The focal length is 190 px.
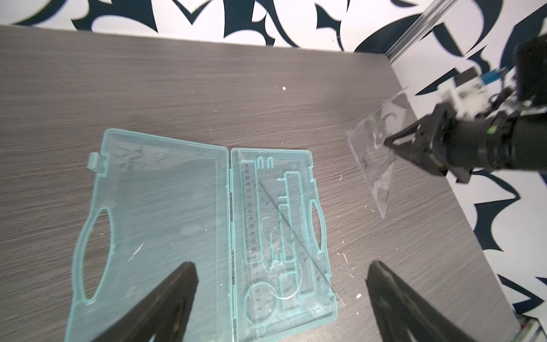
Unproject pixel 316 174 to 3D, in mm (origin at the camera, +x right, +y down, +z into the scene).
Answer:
(79, 15, 373)

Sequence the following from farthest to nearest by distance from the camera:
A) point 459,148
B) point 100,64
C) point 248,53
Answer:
point 248,53, point 100,64, point 459,148

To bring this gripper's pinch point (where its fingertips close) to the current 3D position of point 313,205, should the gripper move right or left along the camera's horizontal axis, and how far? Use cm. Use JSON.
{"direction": "right", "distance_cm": 6.7}

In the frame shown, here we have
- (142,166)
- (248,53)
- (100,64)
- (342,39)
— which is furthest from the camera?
(342,39)

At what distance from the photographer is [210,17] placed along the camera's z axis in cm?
37.7

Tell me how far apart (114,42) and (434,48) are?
0.762 meters

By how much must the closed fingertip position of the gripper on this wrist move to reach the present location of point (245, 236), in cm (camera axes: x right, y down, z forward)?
(-4.7, 4.9, 19.6)

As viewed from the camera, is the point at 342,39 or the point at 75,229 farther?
the point at 342,39

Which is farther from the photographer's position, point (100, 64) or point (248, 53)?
point (248, 53)

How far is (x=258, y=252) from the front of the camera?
11.44 inches

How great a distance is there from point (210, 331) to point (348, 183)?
0.320 meters

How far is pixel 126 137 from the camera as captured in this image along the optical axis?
27.7 centimetres

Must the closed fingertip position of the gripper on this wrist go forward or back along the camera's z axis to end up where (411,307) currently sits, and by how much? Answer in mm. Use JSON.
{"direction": "back", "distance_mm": 26}

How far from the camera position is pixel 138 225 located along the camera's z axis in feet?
0.819

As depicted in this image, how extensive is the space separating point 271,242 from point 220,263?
8.0cm

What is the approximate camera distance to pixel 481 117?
24.2 centimetres

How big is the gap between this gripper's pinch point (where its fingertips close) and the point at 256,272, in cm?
21.1

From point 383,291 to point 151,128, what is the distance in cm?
33.5

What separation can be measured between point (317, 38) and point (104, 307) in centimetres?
61.6

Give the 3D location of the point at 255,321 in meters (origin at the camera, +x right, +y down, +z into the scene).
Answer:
(-0.028, 0.198, 0.260)

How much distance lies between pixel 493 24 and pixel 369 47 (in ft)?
0.868

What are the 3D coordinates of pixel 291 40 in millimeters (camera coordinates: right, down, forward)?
(36, -294, 477)

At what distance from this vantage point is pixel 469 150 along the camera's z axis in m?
0.216

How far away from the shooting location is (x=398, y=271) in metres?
0.366

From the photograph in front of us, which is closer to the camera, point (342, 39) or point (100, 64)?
point (100, 64)

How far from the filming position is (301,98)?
1.397 feet

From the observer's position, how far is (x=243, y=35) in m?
0.428
